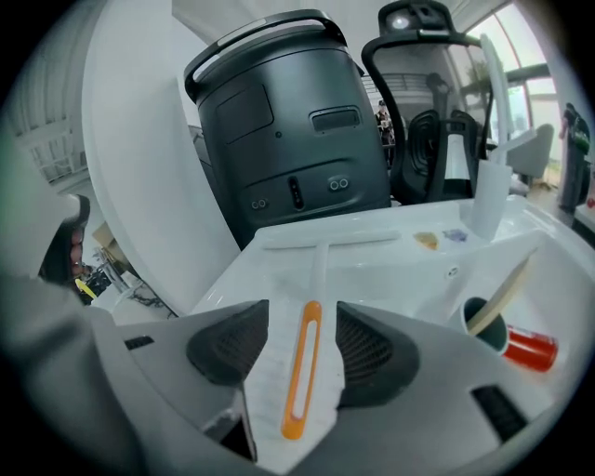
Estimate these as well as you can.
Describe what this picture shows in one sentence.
A wide-angle view past two dark gripper pads shows an orange-edged strip between them, a white surface with a few small items on it, and a large dark case-like object and an office chair behind.
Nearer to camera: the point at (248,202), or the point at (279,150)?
point at (279,150)
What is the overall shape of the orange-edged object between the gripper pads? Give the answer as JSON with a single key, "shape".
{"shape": "long and narrow with rounded ends"}
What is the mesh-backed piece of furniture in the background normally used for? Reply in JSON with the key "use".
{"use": "sitting"}
